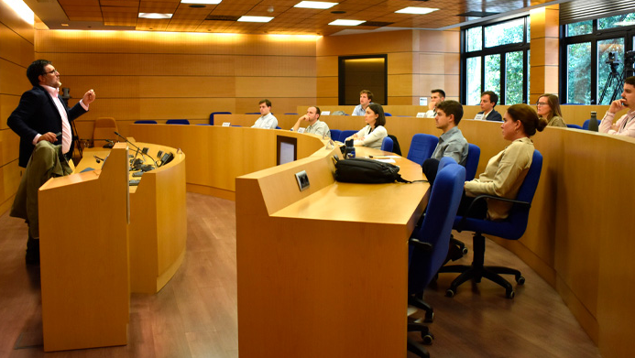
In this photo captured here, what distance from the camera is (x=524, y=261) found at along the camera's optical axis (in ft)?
15.5

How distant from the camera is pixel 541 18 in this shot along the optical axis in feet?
35.8

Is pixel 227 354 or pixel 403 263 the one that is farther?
pixel 227 354

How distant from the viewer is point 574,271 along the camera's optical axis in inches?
137

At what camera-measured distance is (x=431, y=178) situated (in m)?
3.65

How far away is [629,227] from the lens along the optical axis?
243cm

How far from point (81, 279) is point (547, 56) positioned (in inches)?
390

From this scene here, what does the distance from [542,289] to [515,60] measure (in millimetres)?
9116

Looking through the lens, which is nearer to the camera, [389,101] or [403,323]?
[403,323]

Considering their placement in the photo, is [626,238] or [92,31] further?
[92,31]

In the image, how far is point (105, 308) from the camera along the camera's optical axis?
3.11 meters

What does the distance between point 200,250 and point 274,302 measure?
10.0 feet

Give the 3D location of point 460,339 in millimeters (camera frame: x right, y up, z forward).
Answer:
(753, -844, 3166)

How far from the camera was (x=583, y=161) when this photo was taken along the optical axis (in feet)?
10.9

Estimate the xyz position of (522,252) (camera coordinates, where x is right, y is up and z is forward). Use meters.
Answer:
(1.64, -0.59, 4.79)

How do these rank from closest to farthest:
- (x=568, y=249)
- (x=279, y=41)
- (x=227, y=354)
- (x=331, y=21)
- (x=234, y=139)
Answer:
(x=227, y=354) → (x=568, y=249) → (x=234, y=139) → (x=331, y=21) → (x=279, y=41)

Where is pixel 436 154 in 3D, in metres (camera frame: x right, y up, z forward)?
(0.96, 0.20, 4.80)

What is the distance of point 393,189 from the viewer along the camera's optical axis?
3.12m

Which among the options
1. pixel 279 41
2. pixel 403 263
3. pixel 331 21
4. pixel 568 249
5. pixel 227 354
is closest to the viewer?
pixel 403 263

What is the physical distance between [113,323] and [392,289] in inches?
65.9

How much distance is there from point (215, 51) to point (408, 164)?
1027cm

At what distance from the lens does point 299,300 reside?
2.27 m

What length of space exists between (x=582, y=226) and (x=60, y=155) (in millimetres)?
3466
